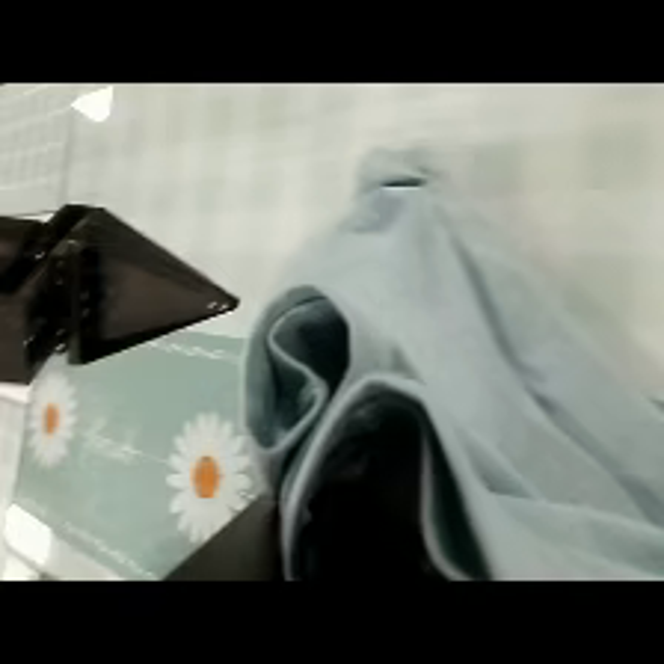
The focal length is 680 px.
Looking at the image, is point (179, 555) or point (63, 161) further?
point (63, 161)

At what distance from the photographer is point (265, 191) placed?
2.009ft

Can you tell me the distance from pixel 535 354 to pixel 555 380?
0.021 meters

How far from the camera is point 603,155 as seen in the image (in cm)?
40.2

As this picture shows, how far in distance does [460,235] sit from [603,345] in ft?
0.392

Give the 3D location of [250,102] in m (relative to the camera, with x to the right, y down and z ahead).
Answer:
(-0.035, -0.247, 0.629)

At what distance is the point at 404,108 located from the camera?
0.505m

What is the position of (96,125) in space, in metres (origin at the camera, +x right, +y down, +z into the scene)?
(-0.241, -0.305, 0.853)

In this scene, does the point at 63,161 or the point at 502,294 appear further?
the point at 63,161

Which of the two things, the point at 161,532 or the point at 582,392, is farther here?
the point at 161,532

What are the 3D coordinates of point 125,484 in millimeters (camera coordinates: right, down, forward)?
(-173, 124, 724)

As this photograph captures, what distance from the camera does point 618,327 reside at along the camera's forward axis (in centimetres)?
38.6

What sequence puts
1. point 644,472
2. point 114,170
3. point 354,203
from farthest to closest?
point 114,170 > point 354,203 > point 644,472

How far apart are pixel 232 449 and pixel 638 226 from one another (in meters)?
0.367

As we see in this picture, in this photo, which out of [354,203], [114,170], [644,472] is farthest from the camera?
[114,170]

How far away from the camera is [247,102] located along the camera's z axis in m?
0.632

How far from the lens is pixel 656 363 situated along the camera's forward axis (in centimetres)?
37.1

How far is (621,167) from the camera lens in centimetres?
39.4

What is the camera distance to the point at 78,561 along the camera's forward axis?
2.539 ft

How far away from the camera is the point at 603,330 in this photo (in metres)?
0.391

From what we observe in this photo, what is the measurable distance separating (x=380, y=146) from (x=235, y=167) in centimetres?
17.5

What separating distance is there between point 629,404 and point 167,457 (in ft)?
1.435

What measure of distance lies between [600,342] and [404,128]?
0.219 meters
